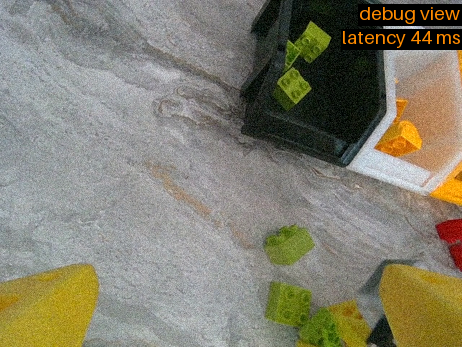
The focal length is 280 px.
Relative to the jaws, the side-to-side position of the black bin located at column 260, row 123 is 0.8 in to the right.
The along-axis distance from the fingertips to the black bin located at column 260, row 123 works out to 7.0 in.
